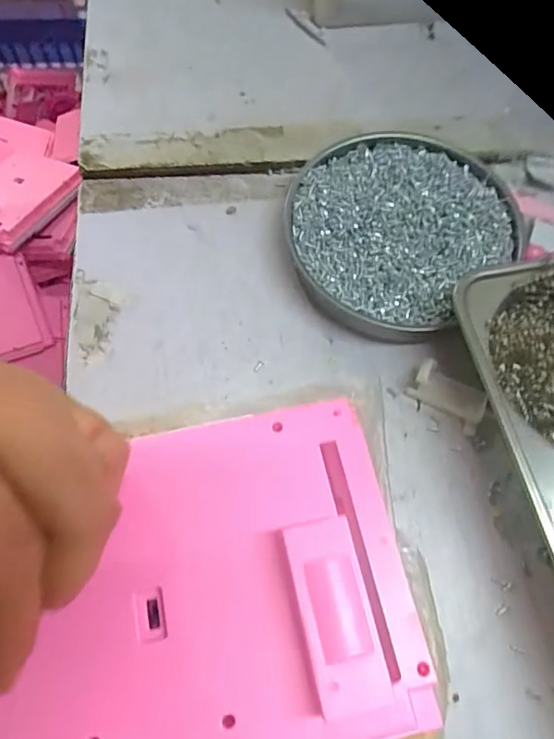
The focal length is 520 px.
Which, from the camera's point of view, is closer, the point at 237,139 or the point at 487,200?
the point at 487,200

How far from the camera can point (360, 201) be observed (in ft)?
1.028

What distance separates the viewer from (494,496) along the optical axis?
10.51 inches

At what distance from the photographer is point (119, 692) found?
0.581 feet

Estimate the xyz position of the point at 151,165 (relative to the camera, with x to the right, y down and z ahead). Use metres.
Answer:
(-0.081, -0.131, 0.336)

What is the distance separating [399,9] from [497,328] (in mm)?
305

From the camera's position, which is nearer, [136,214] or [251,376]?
[251,376]

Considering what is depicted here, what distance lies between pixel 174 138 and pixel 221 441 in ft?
0.737

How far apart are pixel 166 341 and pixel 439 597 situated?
191 mm

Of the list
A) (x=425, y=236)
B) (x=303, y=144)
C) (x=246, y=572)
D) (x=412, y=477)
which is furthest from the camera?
(x=303, y=144)

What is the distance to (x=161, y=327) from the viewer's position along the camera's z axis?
0.292 metres

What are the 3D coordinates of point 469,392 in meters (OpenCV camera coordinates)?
(0.105, 0.012, 0.284)

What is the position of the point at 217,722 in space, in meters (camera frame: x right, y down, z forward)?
(-0.020, 0.119, 0.175)

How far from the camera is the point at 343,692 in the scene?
6.59 inches

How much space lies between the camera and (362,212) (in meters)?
0.312

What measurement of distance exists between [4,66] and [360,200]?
102.5 centimetres

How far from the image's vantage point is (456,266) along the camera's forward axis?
29.8 centimetres

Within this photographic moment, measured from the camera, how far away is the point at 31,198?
2.201 ft

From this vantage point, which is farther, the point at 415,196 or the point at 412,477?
the point at 415,196

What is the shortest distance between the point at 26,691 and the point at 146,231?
0.801 feet

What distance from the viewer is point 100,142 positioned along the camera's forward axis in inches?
13.14

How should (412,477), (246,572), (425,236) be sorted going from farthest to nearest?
(425,236), (412,477), (246,572)

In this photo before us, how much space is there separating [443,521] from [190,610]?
5.35 inches
